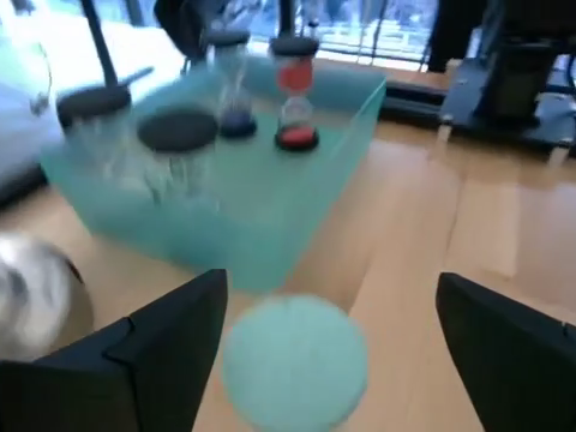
What is the round mint cap located at column 293, row 359's position relative to the fingertips, in the tool frame? Tell me briefly. Answer: It's 1.0 centimeters left, 2.2 centimeters down and 0.3 centimeters back.
